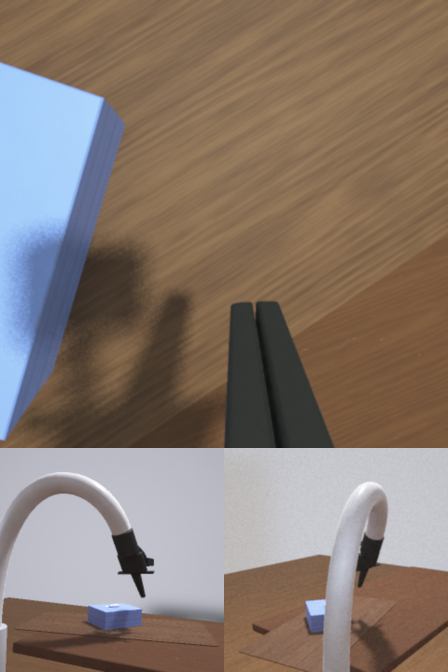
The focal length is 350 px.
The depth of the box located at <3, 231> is 13.7 cm.
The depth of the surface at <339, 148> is 21.0 cm.
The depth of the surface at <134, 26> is 19.0 cm.
